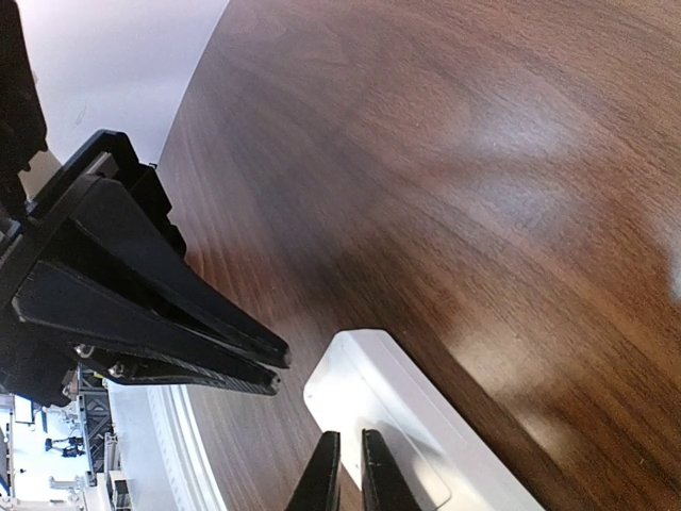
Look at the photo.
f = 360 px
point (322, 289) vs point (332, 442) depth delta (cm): 7.2
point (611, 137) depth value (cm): 7.5
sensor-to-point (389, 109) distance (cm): 13.9
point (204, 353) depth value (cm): 8.9
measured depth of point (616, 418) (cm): 6.5
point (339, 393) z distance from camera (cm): 10.9
